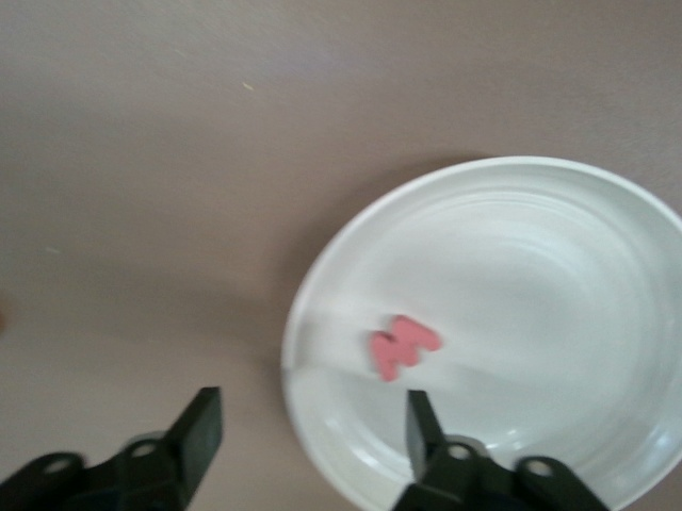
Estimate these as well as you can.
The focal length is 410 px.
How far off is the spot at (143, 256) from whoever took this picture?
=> Roughly 210 millimetres from the viewpoint.
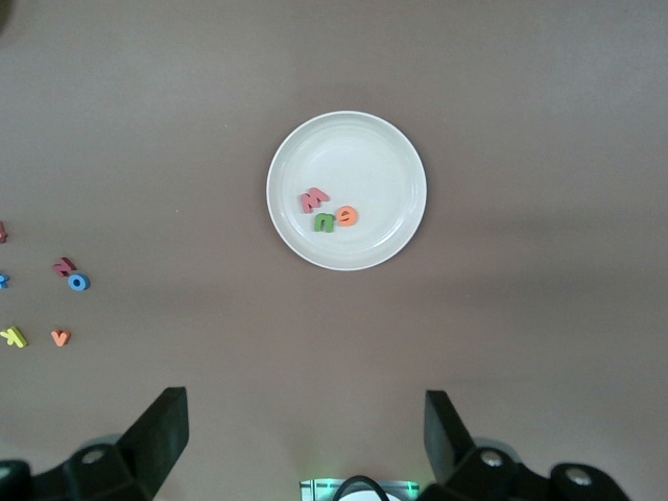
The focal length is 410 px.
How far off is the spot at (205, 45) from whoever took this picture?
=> Roughly 484 millimetres from the viewpoint.
